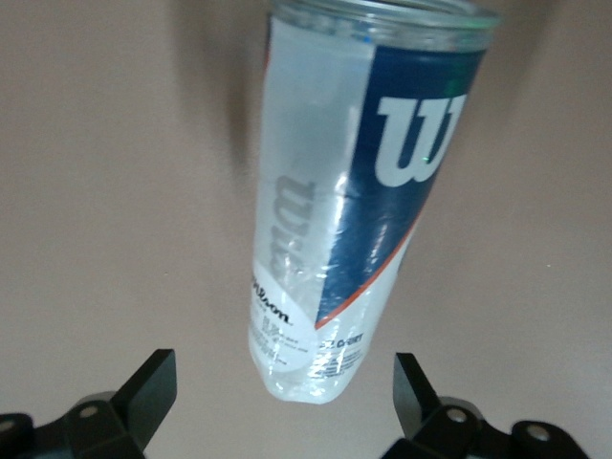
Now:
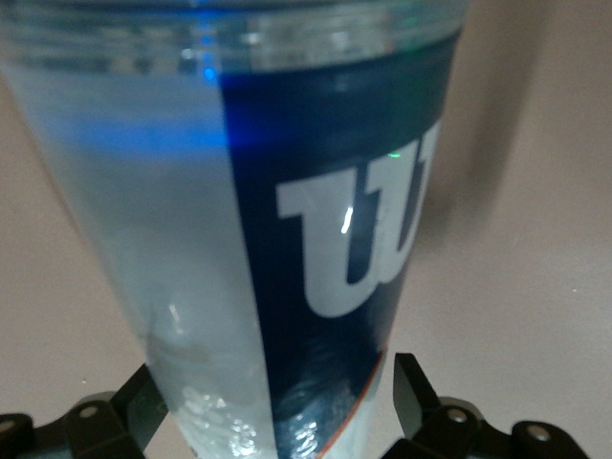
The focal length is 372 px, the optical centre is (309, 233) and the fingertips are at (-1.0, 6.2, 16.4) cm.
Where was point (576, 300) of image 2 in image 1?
[546, 274]
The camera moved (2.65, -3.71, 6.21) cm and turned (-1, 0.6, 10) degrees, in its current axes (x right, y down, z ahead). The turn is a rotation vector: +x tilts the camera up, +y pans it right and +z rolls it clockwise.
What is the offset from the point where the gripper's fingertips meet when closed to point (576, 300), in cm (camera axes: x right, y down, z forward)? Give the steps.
In image 1: (546, 274)
Lens distortion: small
Without the rotation = (546, 274) rotated by (1, -0.6, -10) degrees = (543, 226)
Disparity in y = 226 − 300 = -74 px
Pixels from centre = 226 − 233 = -7 px
Depth = (focal length × move down − pixels from centre × move ahead) ÷ disparity = (372 × (-3.71) − (-7) × 6.21) ÷ (-74) = (-1380.12 − (-43.47)) ÷ (-74) = -1336.65 ÷ (-74) = 18.1 cm
Right of the camera ≈ 13.2 cm
Down from the camera ≈ 3.3 cm
Offset = (right, down, depth) − fingertips = (13.2, 3.3, 18.1) − (-1.0, 6.2, 16.4) = (14.2, -2.9, 1.7) cm
Would the fingertips close on that exact spot? no
